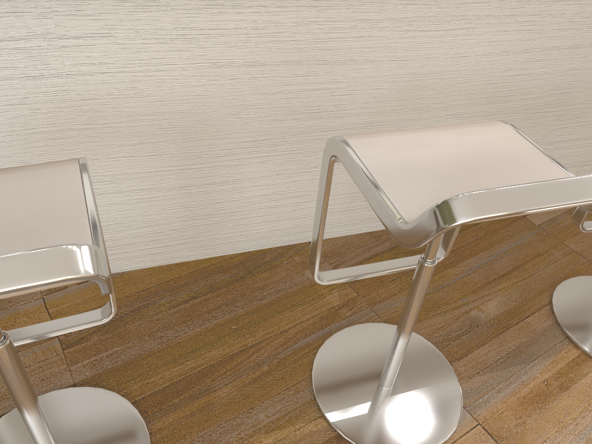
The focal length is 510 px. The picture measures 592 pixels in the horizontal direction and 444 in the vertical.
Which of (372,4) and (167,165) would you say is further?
(167,165)

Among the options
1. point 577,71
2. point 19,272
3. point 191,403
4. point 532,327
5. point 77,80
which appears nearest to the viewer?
point 19,272

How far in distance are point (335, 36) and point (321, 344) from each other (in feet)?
2.88

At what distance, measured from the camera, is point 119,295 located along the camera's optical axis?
1.61 meters

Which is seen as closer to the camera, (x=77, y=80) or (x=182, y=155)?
(x=77, y=80)

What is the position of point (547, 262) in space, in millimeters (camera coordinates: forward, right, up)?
(1887, 925, -148)

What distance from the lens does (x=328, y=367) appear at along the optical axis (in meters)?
1.45

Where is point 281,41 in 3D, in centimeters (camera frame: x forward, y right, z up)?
(135, -4, 48)

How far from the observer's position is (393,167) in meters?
0.93

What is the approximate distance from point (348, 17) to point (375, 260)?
2.73 feet

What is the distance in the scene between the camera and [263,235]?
178 cm

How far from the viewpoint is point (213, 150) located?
1497 millimetres

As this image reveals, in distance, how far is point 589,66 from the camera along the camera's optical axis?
5.75 feet

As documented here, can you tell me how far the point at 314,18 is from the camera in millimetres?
1338

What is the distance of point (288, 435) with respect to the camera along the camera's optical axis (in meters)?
1.30

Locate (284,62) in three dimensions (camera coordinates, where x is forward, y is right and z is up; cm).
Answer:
(139, -3, 43)

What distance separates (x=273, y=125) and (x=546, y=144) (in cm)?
110

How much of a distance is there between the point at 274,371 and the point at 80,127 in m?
0.84

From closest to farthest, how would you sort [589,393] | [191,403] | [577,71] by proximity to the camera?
[191,403], [589,393], [577,71]

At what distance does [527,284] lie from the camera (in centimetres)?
179

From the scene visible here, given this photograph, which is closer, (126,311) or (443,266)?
(126,311)

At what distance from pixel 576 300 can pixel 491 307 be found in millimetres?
305

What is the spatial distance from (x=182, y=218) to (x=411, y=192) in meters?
0.93
